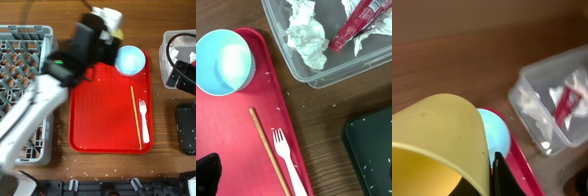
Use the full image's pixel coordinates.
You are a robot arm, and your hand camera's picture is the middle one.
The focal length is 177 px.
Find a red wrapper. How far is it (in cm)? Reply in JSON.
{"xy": [361, 22], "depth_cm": 29.1}
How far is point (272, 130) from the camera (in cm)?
34.0
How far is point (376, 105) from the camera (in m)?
0.32
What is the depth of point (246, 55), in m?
0.35
